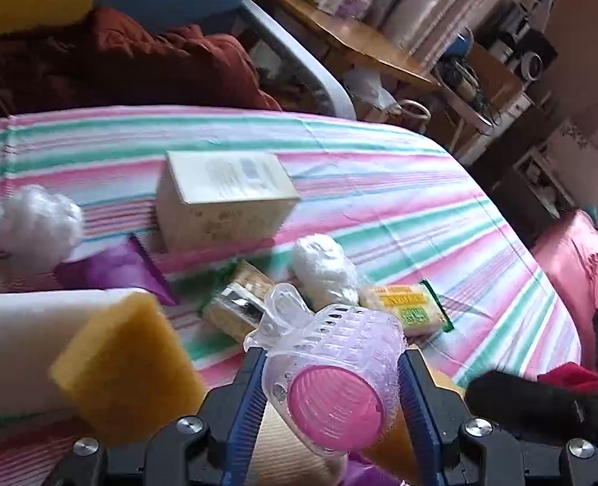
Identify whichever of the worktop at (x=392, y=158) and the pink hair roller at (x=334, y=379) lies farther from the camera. the worktop
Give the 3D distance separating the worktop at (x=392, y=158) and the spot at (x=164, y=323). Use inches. 18.7 in
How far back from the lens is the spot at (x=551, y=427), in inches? 3.3 in
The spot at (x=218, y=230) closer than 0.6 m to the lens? yes
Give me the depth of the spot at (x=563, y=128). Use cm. 206.9 cm
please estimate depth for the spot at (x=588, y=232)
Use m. 1.601 m
